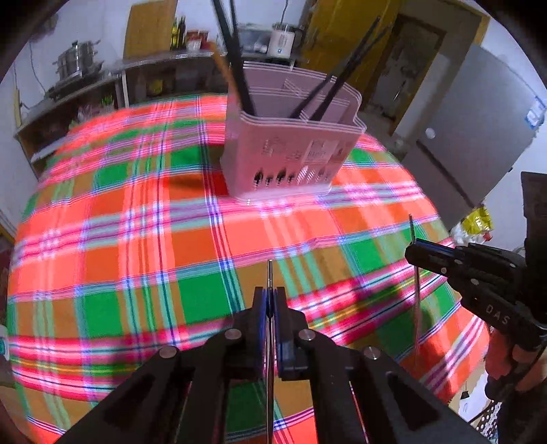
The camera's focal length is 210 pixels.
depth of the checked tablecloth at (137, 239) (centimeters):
19.2
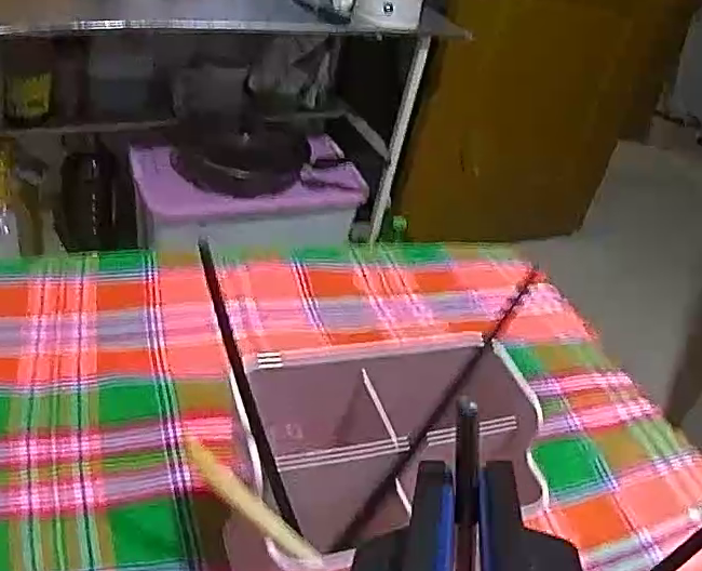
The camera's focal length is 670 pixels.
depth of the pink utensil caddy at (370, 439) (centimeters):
34.1
